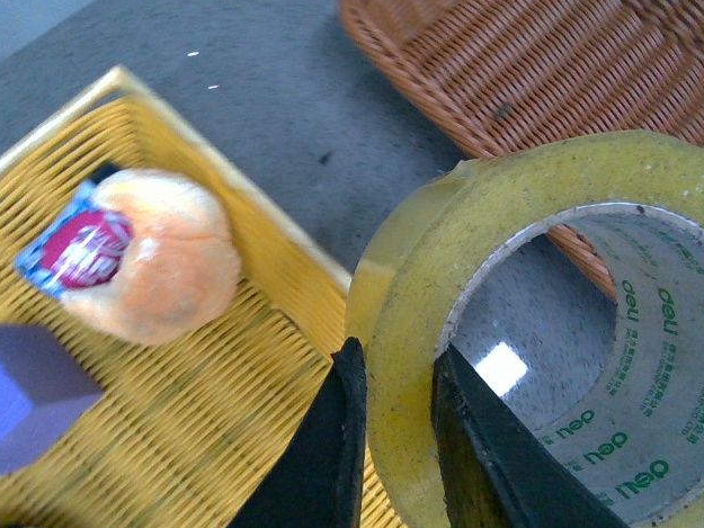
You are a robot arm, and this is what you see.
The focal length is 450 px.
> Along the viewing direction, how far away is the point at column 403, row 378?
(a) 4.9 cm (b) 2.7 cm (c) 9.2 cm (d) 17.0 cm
c
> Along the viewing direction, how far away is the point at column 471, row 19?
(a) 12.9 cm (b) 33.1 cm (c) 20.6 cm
b
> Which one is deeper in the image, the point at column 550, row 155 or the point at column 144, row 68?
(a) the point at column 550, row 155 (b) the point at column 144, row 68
b
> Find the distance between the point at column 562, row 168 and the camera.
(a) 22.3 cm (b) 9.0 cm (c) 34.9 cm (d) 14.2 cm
b
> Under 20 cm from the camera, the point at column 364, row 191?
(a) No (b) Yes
a
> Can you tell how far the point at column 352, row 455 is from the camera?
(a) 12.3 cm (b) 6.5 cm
b
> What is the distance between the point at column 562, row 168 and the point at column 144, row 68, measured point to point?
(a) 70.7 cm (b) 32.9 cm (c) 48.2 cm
b
